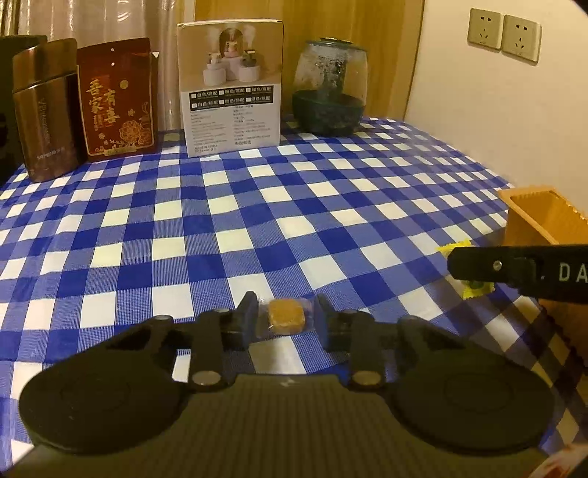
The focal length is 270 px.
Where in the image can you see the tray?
[540,217]

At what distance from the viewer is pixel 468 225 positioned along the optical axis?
264mm

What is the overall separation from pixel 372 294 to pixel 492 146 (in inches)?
18.20

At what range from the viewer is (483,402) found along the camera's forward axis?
4.1cm

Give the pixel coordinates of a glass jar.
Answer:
[330,96]

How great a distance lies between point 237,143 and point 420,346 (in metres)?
0.341

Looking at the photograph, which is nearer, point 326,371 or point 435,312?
point 326,371

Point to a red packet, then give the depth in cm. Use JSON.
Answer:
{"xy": [115, 99], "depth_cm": 27.8}

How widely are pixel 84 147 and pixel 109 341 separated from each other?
1.232 feet

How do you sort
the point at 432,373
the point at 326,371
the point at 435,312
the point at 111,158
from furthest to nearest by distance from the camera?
1. the point at 111,158
2. the point at 435,312
3. the point at 326,371
4. the point at 432,373

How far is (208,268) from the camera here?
0.629 feet

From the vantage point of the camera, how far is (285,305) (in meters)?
0.155

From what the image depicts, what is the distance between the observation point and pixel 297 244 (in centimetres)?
22.0

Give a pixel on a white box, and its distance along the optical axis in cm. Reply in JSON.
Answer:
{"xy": [231, 88], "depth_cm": 30.5}

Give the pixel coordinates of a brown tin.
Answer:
[44,110]

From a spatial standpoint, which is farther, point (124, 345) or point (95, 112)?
point (95, 112)

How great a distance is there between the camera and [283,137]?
16.16 inches

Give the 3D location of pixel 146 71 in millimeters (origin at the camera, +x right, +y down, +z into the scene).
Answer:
(-178, -205, 273)

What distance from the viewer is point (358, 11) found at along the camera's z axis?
0.402m

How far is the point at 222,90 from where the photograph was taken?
30.3cm

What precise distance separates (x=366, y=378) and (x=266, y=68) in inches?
13.67

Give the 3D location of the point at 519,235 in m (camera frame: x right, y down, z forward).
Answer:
(0.212, 0.003, 0.182)

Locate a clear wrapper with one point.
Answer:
(287, 321)
